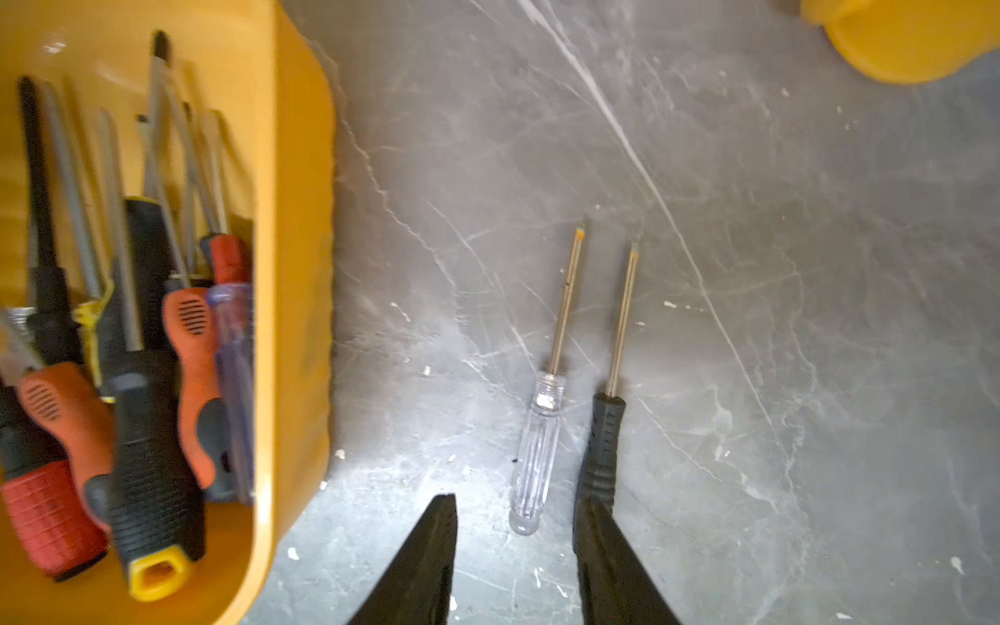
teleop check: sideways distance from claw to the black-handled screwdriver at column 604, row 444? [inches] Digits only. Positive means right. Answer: 1.8
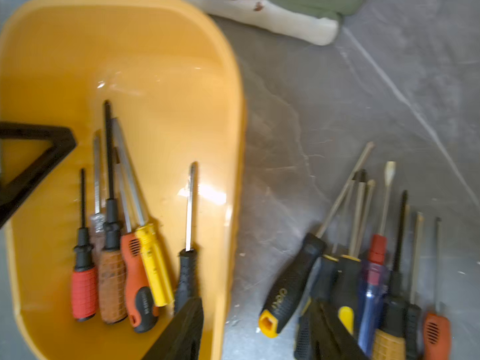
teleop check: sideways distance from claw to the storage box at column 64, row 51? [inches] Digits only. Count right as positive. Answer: -5.4
